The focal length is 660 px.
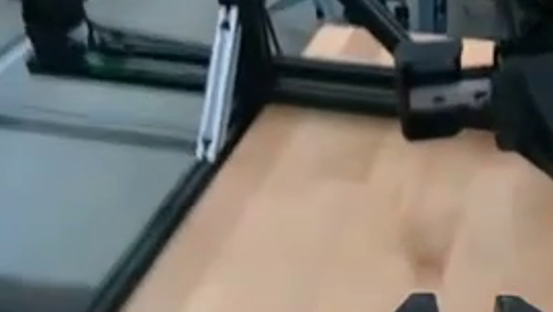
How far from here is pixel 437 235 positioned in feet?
1.788

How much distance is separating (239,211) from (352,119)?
0.558 feet

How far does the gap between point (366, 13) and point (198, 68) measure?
0.231 metres

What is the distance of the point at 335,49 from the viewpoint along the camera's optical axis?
81.4cm

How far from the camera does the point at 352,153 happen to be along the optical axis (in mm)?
655

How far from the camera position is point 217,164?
66.8 centimetres

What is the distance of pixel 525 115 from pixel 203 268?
33.0cm

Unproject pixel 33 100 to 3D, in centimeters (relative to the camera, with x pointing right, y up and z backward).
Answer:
(-77.1, 17.2, -238.2)

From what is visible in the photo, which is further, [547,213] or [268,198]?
[268,198]

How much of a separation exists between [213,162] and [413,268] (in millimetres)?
238

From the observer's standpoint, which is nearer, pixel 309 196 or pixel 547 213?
pixel 547 213

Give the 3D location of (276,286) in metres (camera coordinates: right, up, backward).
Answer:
(0.001, -0.103, -0.528)

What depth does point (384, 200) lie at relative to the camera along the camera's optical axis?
59.1 cm

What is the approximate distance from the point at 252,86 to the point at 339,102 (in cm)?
9.4

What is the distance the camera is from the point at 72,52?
2.683 feet

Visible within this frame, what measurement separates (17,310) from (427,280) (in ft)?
1.045

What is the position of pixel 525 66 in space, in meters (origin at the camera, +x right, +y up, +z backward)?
(0.113, 0.042, -0.290)

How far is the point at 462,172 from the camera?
1.998 feet

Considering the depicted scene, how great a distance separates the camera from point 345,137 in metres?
0.679

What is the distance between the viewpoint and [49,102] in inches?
92.93
